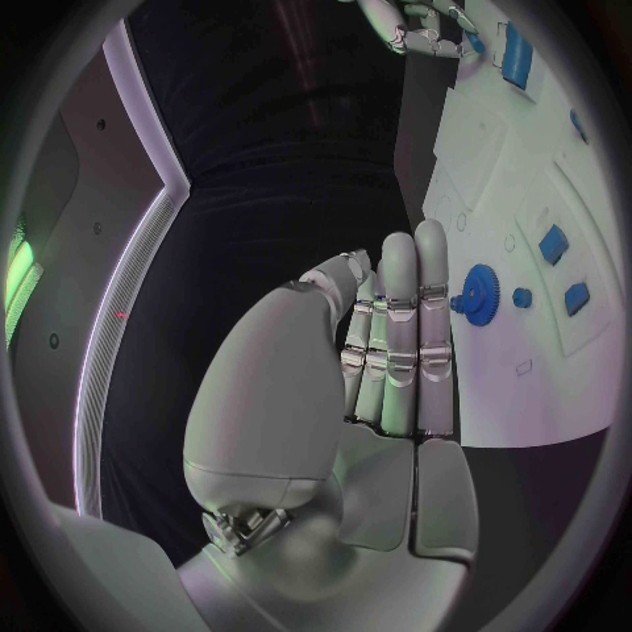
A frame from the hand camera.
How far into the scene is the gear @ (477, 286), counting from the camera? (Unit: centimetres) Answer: It's about 15.5 cm away.
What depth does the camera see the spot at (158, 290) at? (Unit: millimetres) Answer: It's roughly 855 mm from the lens.
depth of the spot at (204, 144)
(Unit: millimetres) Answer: Close to 1088 mm.
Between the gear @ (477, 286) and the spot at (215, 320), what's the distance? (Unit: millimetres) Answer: Roughly 892 mm in a straight line.
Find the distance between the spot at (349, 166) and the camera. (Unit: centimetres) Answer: Around 101.6 cm.
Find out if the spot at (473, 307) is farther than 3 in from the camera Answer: Yes
